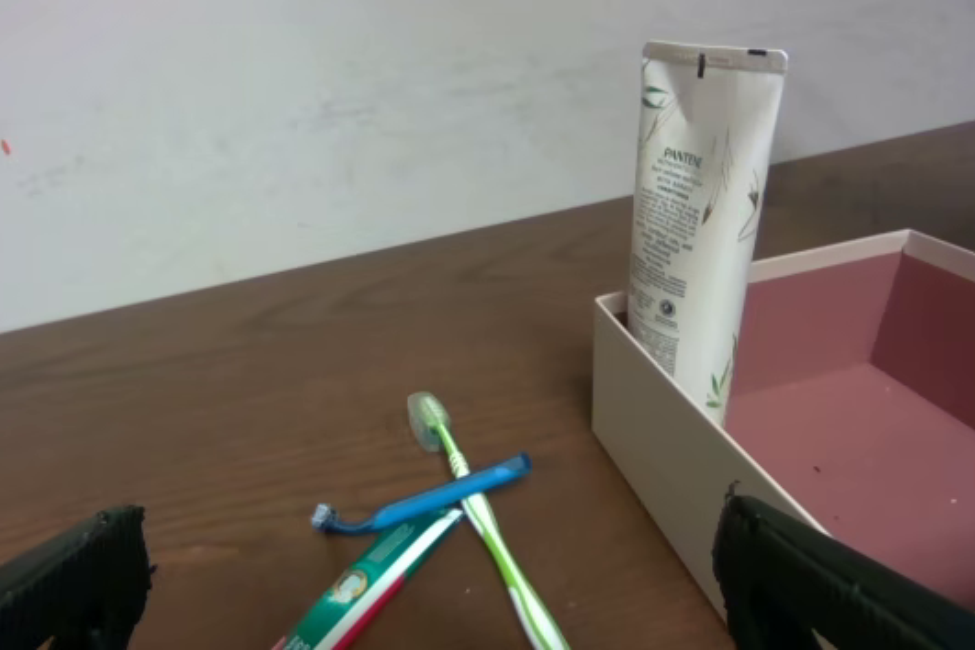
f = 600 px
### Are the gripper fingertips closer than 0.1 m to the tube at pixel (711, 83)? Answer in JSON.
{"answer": false}

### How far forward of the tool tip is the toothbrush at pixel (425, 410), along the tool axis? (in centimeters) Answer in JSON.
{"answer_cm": 23.6}

